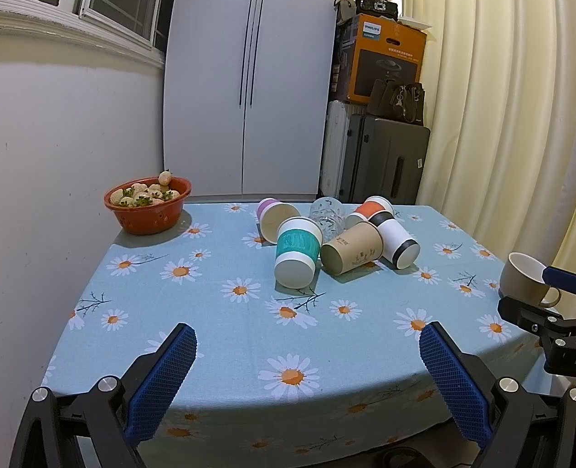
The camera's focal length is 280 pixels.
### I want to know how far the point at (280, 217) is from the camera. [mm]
488mm

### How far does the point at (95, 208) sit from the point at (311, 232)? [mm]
830mm

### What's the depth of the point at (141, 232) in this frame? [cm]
49.0cm

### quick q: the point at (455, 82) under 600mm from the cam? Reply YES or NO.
NO

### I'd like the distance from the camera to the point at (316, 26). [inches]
54.2in

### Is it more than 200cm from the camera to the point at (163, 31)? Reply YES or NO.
NO

